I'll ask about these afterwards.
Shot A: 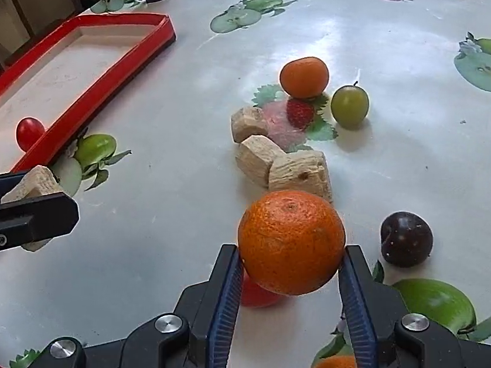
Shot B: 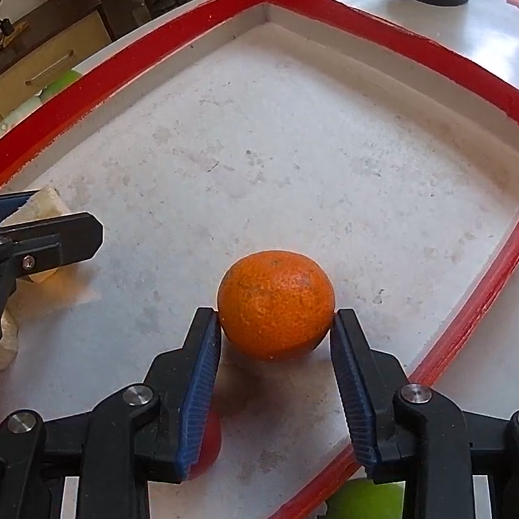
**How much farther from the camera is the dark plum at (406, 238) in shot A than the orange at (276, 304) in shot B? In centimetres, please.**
5cm

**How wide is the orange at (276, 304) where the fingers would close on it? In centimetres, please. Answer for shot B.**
3cm

